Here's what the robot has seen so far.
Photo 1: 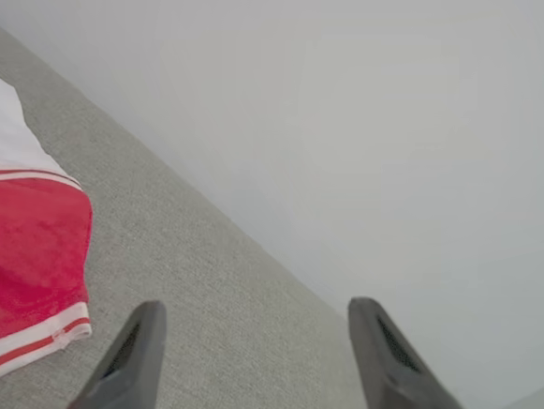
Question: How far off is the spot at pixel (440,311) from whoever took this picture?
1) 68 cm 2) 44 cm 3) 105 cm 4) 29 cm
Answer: 1)

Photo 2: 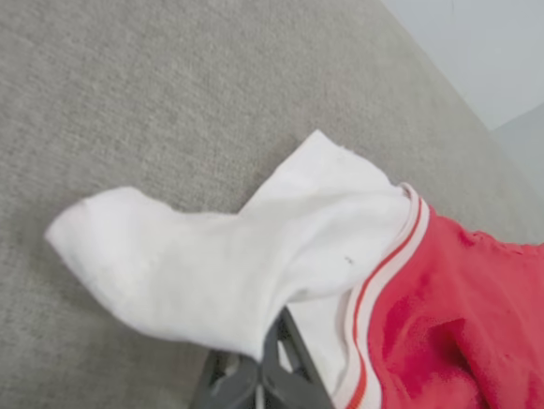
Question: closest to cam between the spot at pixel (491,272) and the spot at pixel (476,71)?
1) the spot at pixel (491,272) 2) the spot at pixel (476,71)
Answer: 1)

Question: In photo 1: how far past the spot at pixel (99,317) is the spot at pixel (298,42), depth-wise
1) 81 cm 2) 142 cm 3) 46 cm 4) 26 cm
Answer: 4)

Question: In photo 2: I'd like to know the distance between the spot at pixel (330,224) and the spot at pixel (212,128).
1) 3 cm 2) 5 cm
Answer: 2)

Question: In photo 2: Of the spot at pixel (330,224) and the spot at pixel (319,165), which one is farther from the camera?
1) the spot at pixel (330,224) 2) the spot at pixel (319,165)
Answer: 2)

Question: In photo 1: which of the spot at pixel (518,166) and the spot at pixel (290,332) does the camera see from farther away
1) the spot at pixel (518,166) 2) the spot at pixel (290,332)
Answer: 1)

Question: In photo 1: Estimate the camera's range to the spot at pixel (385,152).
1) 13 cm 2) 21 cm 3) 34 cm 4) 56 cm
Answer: 4)

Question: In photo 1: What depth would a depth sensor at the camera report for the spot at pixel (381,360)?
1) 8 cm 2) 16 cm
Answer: 1)

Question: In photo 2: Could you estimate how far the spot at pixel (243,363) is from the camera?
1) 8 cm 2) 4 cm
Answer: 1)

